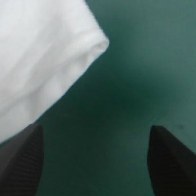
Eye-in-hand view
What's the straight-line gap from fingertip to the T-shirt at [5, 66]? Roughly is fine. about 69 mm
